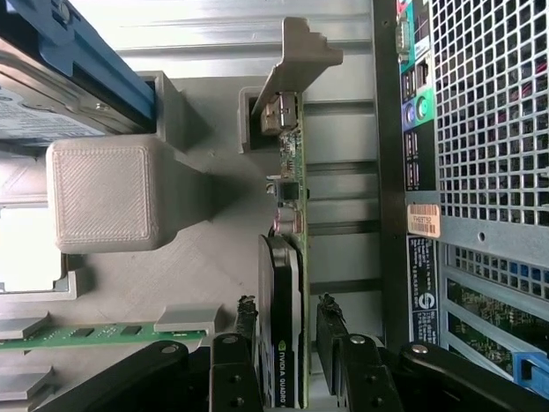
Is the gpu near 288,185 nearer the camera than pixel 411,67 is?
Answer:
yes
Which one is more in the foreground, pixel 152,168 or pixel 250,57?
Answer:
pixel 152,168
Range to pixel 367,268? A rough figure will do.
Answer:
23 centimeters
Work out which of pixel 353,200 and pixel 542,280 is closer to the camera.
Answer:
pixel 542,280
Can you tell if pixel 33,190 is more than 40 centimeters away from the camera?
Answer:
no
Could you tell me how far apart pixel 33,190 and the gpu near 288,185 really are? A rough figure will do.
Answer:
17 centimeters
